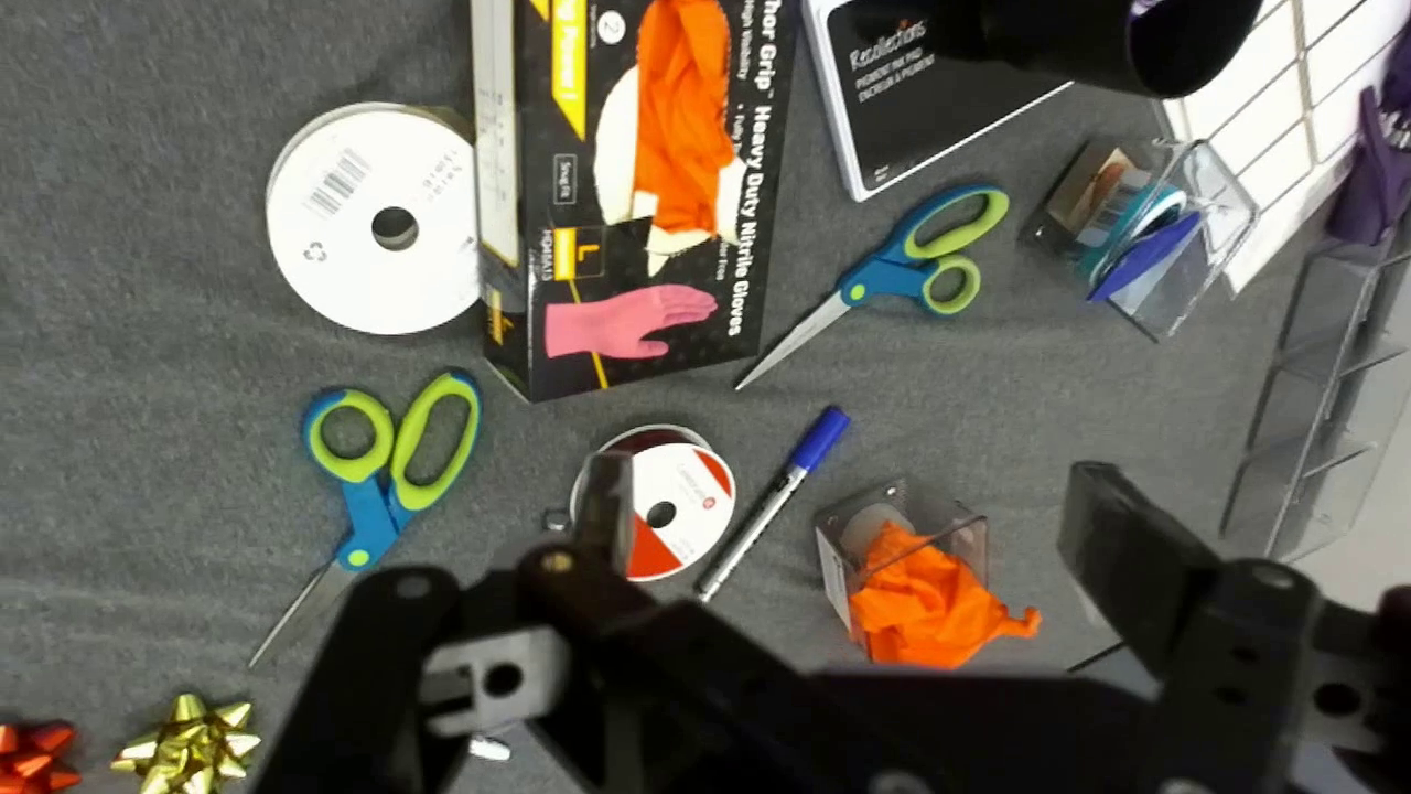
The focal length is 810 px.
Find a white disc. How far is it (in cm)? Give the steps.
Location: (379, 161)
Edge pixels: (369, 104), (374, 333)
Apparent size = √((374 − 369)² + (333 − 104)²) = 229 px
True size ≈ 10.0 cm
Depth = focal length × true size ÷ apparent size = 810 × 10.0 ÷ 229 = 35.4 cm
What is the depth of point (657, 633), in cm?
9.2
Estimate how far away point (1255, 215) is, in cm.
53.4
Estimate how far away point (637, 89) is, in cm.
32.7
